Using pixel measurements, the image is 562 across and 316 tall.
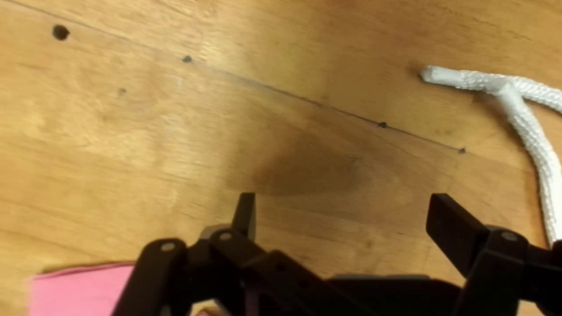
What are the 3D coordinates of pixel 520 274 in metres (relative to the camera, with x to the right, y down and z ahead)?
(0.065, 0.032, 0.089)

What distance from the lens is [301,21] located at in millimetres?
222

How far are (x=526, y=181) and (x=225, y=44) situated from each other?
25.7 cm

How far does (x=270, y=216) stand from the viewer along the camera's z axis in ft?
0.77

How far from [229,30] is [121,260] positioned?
0.17m

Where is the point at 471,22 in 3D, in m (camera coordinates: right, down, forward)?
(0.139, -0.101, 0.237)

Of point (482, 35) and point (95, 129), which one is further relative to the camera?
point (482, 35)

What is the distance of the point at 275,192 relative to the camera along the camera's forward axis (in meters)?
0.23

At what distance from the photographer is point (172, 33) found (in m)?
0.21

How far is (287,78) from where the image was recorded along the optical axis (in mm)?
225

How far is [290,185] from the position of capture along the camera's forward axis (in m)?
0.23

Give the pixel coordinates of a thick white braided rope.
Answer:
[542, 153]

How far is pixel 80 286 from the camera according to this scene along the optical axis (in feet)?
0.71

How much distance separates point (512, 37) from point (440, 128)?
0.09 m

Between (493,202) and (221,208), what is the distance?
21.4 cm

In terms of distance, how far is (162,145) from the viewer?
219 mm
